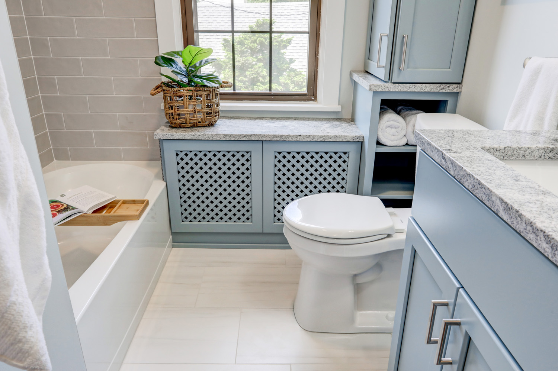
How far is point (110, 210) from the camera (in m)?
1.739
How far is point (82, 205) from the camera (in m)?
1.906
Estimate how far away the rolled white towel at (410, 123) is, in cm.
196.7
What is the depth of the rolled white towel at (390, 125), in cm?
195.6
